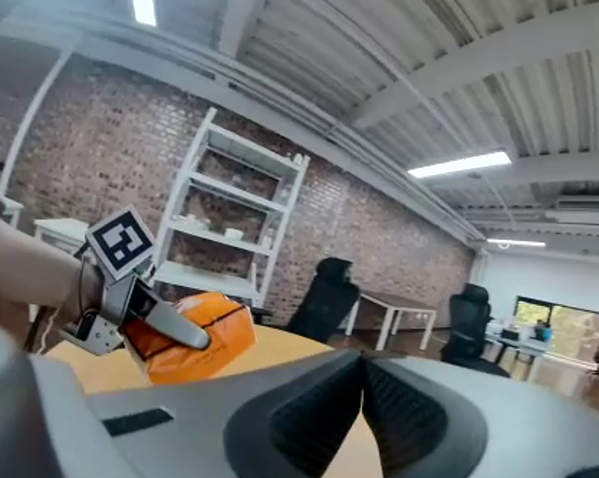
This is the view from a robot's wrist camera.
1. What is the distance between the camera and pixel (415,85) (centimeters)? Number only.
141.5
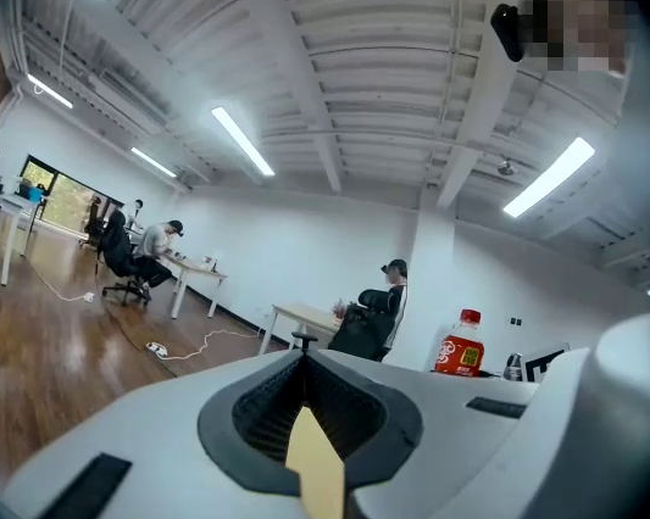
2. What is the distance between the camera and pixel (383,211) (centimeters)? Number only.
267.5
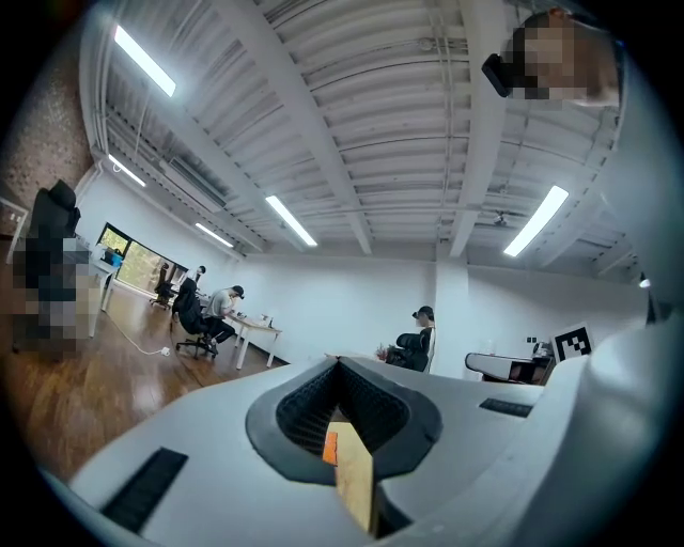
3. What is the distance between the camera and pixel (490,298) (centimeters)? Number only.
206.0
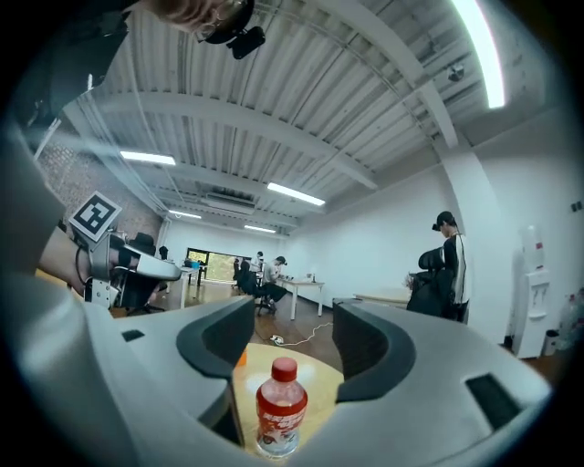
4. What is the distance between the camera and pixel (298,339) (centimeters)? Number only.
163.7
